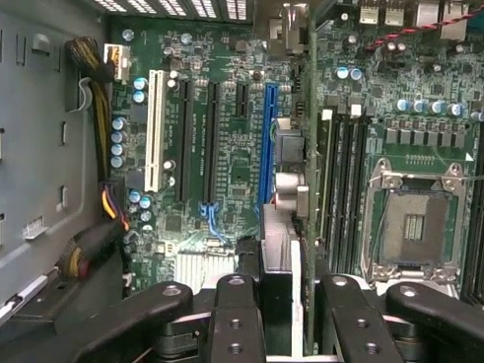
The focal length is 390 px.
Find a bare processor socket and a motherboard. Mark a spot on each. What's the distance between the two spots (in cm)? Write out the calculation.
Bare processor socket: at (421, 222), depth ~ 29.7 cm
Motherboard: at (219, 75), depth ~ 28.4 cm
Gap across the image ~ 18.9 cm
Depth gap = 29.7 - 28.4 = 1.3 cm
Distance = sqrt(gap across the image**2 + depth gap**2) = sqrt(18.9**2 + 1.3**2) = 18.9 cm
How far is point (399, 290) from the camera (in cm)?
10.3
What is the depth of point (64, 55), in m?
0.223
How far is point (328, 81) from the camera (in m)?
0.286
